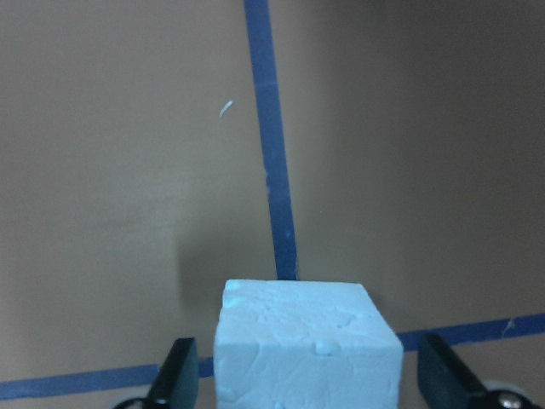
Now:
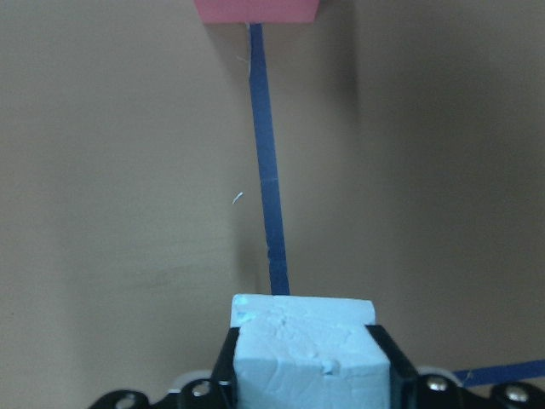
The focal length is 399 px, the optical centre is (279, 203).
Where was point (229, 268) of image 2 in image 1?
[218, 200]
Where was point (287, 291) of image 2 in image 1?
[291, 228]
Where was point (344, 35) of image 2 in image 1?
out of view
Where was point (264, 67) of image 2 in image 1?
out of view
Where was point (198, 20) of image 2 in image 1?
out of view
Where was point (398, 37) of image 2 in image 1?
out of view
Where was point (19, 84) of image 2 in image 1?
out of view
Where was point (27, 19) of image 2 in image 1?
out of view
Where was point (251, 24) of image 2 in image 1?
out of view
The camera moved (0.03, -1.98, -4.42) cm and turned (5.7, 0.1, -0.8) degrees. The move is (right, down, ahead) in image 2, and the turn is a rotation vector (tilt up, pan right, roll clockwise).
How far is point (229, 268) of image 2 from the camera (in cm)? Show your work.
In image 1: (218, 200)
Lens distortion: small
Corrected for the turn = (218, 200) rotated by (-5.7, -0.1, 0.8) degrees = (217, 239)
Parallax in y = 239 - 268 = -29 px
Pixels from centre = 239 - 203 = 36 px
Depth = (focal length * move down - pixels from centre * move ahead) / parallax = (399 * (-1.98) - 36 * (-4.42)) / (-29) = (-790.02 - (-159.12)) / (-29) = -630.9 / (-29) = 21.8 cm
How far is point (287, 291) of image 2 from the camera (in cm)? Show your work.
In image 1: (291, 228)
Lens distortion: small
Corrected for the turn = (291, 228) rotated by (-5.7, -0.1, 0.8) degrees = (290, 268)
Parallax in y = 268 - 291 = -23 px
Pixels from centre = 268 - 203 = 65 px
Depth = (focal length * move down - pixels from centre * move ahead) / parallax = (399 * (-1.98) - 65 * (-4.42)) / (-23) = (-790.02 - (-287.3)) / (-23) = -502.72 / (-23) = 21.9 cm
